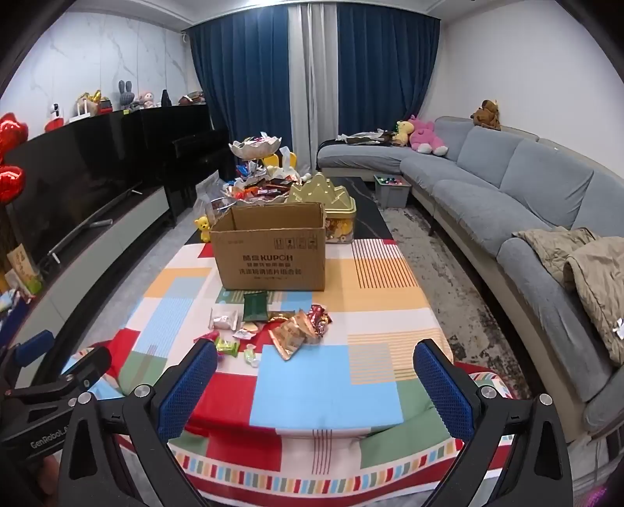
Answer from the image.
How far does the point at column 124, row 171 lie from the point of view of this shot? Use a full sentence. As far as I can tell, the point at column 124, row 171 is 1.38 m from the camera.
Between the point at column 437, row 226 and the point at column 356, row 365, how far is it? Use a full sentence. distance from the point at column 356, row 365 to the point at column 437, row 226 is roughly 1.50 m
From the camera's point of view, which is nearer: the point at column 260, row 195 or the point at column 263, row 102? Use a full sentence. Comparing the point at column 260, row 195 and the point at column 263, row 102, the smaller distance from the camera belongs to the point at column 260, row 195.
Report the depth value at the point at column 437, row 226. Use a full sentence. The distance from the camera to the point at column 437, row 226 is 1.55 m.
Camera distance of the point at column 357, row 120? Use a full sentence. The point at column 357, row 120 lies at roughly 2.43 m from the camera.
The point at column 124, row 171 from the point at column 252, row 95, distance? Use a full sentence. In the real scene, the point at column 124, row 171 and the point at column 252, row 95 are separated by 1.67 m, point to point.
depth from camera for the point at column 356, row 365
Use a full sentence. Seen from the camera, the point at column 356, row 365 lies at a depth of 0.38 m.
